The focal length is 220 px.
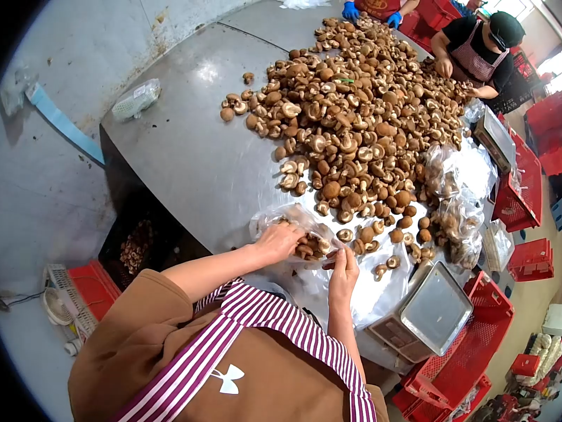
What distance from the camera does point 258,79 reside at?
2.387ft

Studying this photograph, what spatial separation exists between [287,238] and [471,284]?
86.4 cm

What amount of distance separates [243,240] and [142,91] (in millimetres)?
709

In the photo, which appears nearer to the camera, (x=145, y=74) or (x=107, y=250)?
(x=145, y=74)

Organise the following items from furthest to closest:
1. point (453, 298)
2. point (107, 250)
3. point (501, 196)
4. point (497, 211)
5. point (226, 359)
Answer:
point (107, 250) → point (497, 211) → point (501, 196) → point (453, 298) → point (226, 359)

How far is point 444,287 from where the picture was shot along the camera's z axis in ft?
1.76

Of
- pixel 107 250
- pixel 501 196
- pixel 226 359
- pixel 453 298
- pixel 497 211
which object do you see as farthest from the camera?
pixel 107 250

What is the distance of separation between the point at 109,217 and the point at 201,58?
110.9 centimetres

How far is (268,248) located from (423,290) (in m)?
0.50

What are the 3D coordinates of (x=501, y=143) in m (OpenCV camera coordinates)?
(1.171, -0.371, 0.645)

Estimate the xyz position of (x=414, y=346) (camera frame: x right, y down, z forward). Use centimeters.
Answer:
(46.8, 50.2, 55.6)

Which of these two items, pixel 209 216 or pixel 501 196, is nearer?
pixel 209 216

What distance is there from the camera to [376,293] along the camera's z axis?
61.8 cm

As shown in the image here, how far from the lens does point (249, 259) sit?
46.4 cm

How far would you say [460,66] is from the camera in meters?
0.70

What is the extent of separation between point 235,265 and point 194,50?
99.7 cm

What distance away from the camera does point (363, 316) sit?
58.1 cm

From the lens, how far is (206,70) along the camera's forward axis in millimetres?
741

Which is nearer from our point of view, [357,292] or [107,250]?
[357,292]

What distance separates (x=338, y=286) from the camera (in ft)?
1.31

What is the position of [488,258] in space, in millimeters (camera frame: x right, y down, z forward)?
(2013, 481, 1330)

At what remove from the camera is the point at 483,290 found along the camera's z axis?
24.47 inches

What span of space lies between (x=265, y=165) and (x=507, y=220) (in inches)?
61.75
